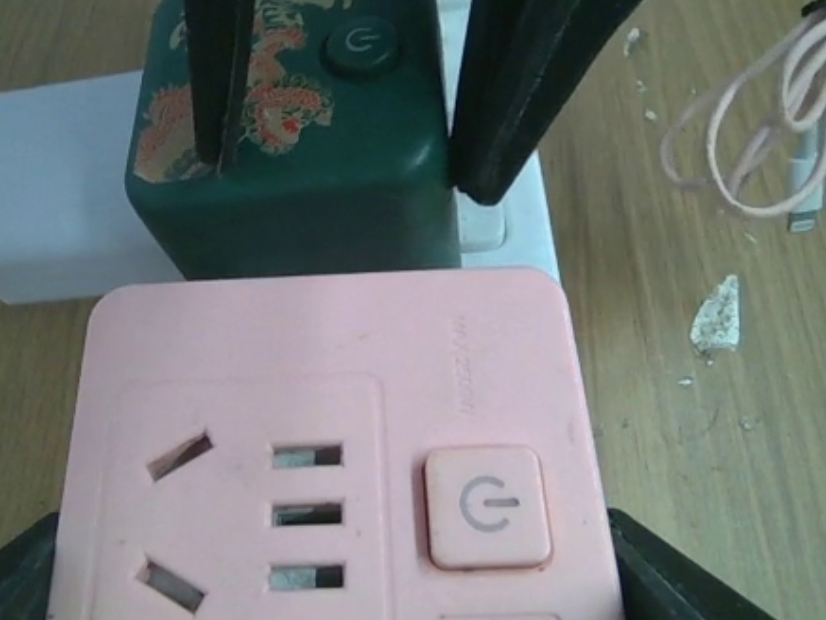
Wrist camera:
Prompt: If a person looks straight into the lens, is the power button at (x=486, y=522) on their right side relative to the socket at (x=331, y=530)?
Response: No.

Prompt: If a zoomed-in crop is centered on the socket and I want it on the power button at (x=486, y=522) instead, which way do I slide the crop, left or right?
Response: Right.

